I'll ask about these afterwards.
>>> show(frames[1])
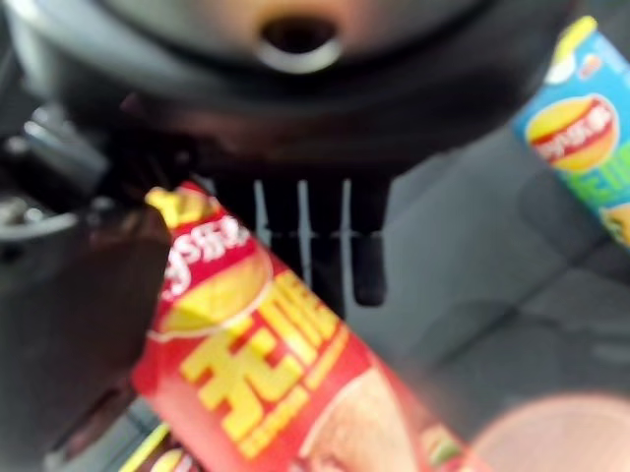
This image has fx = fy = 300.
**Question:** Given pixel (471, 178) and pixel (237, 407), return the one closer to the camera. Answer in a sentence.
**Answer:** Of pixel (471, 178) and pixel (237, 407), the camera is closer to pixel (237, 407).

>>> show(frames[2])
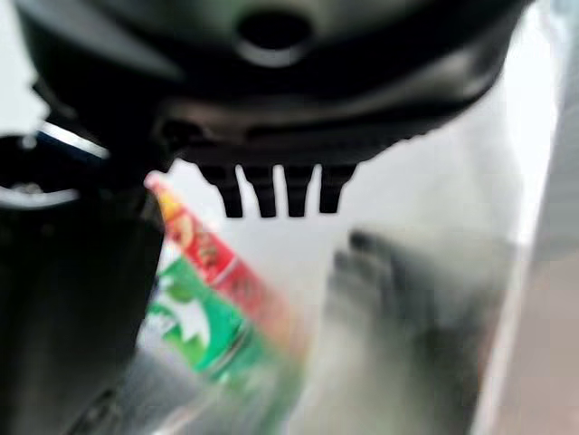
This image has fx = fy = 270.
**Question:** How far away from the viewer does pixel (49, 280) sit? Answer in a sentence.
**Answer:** Pixel (49, 280) sits 62mm from the camera.

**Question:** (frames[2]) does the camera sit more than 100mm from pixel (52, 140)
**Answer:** no

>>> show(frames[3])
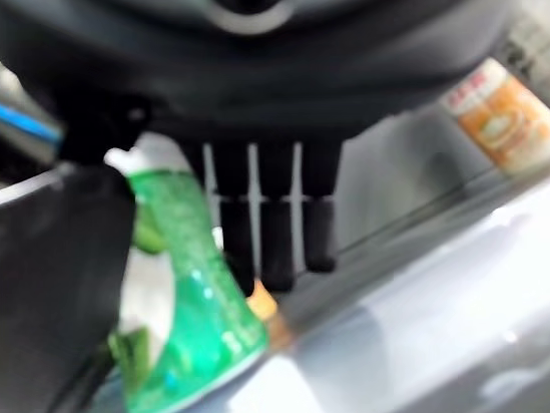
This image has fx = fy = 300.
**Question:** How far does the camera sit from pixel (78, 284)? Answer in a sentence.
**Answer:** The range from the camera to pixel (78, 284) is 72mm.

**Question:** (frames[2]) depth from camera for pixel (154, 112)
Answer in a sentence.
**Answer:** The distance from the camera to pixel (154, 112) is 63mm.

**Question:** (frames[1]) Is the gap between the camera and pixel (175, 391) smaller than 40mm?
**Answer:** no

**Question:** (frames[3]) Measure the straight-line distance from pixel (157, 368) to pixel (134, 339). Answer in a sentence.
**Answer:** The distance of pixel (157, 368) from pixel (134, 339) is about 12mm.

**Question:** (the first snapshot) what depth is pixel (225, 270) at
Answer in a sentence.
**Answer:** The distance between the camera and pixel (225, 270) comes out to 89mm.

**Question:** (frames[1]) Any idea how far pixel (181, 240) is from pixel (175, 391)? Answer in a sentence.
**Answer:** As the crow flies, pixel (181, 240) to pixel (175, 391) is 42mm.

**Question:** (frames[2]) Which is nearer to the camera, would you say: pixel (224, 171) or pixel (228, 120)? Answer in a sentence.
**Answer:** Between pixel (228, 120) and pixel (224, 171), the nearer to the camera turns out to be pixel (228, 120).

